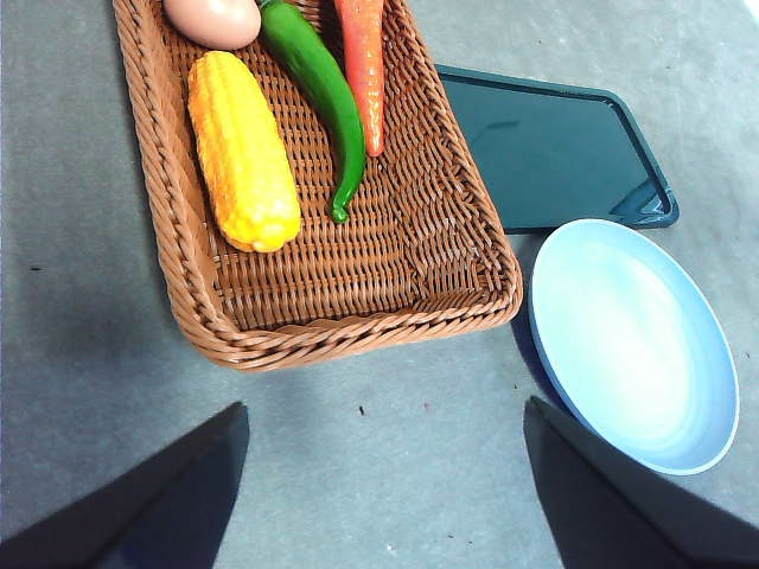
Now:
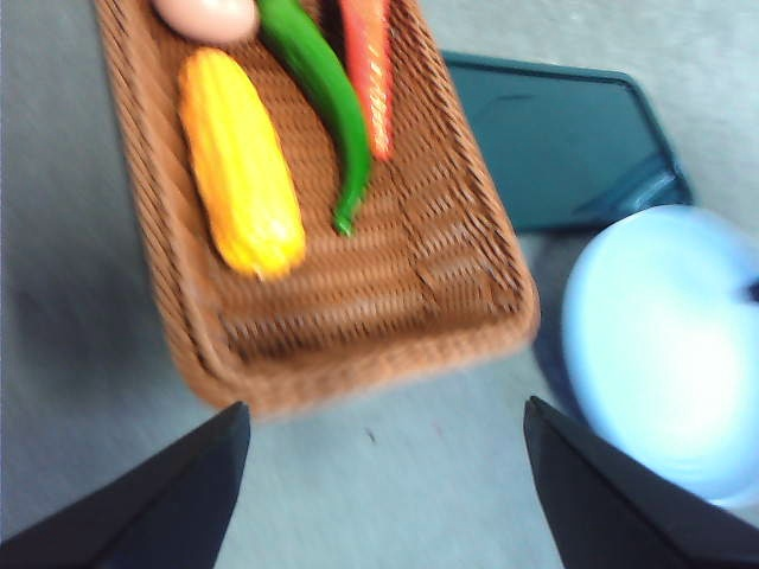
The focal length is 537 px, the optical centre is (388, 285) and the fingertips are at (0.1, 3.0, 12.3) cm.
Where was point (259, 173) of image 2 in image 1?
[261, 156]
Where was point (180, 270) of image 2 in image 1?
[186, 238]
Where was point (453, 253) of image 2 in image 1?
[441, 239]
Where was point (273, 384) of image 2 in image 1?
[272, 346]
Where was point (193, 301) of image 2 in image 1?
[197, 267]
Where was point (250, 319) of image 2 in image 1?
[249, 295]
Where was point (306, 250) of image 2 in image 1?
[303, 235]
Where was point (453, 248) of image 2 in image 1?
[441, 234]
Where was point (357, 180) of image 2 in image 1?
[353, 175]
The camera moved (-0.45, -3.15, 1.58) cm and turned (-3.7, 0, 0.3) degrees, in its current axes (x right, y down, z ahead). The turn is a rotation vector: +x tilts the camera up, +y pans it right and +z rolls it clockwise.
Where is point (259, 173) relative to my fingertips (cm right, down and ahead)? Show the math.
Same point in image 1: (261, 156)
Lens distortion: small
Corrected for the turn = (261, 156) rotated by (3.7, 0, -0.3) degrees = (258, 119)
Parallax in y = 119 - 173 = -54 px
Pixels from centre = 119 - 285 = -166 px
Depth = (focal length · move down - pixels from centre · move ahead) / parallax = (537 · (-3.15) - (-166) · 1.58) / (-54) = (-1691.55 - (-262.28)) / (-54) = -1429.27 / (-54) = 26.5 cm
Right of the camera = (x - centre x) · depth / focal length = (259 - 388) · 26.5 / 537 = -6.4 cm
Down from the camera = (y - centre y) · depth / focal length = (173 - 285) · 26.5 / 537 = -5.5 cm
From the fingertips = (right, down, depth) - fingertips = (-6.4, -5.5, 26.5) - (0.1, 3.0, 12.3) = (-6.5, -8.5, 14.2) cm
Would closing now pinch that exact spot? no
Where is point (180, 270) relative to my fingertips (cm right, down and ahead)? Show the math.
Same point in image 1: (186, 238)
Lens distortion: small
Corrected for the turn = (186, 238) rotated by (3.7, 0, -0.3) degrees = (184, 204)
Parallax in y = 204 - 270 = -66 px
Pixels from centre = 204 - 285 = -81 px
Depth = (focal length · move down - pixels from centre · move ahead) / parallax = (537 · (-3.15) - (-81) · 1.58) / (-66) = (-1691.55 - (-127.98)) / (-66) = -1563.57 / (-66) = 23.7 cm
Right of the camera = (x - centre x) · depth / focal length = (180 - 388) · 23.7 / 537 = -9.2 cm
Down from the camera = (y - centre y) · depth / focal length = (270 - 285) · 23.7 / 537 = -0.7 cm
From the fingertips = (right, down, depth) - fingertips = (-9.2, -0.7, 23.7) - (0.1, 3.0, 12.3) = (-9.3, -3.7, 11.4) cm
Would closing now pinch that exact spot? no
